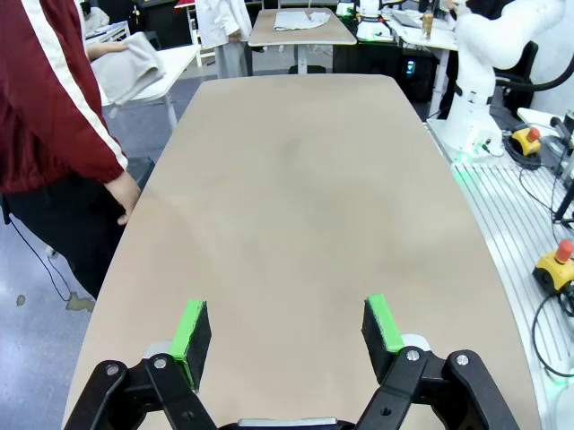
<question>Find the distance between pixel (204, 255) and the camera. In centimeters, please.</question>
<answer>47 centimeters</answer>
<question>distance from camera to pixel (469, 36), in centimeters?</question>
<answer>64 centimeters</answer>
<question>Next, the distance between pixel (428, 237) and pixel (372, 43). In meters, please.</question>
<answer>1.77 meters</answer>
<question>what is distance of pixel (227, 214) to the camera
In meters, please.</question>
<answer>0.52 meters</answer>
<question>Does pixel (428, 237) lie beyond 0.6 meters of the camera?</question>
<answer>no</answer>
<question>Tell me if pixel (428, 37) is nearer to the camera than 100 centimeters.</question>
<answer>no</answer>
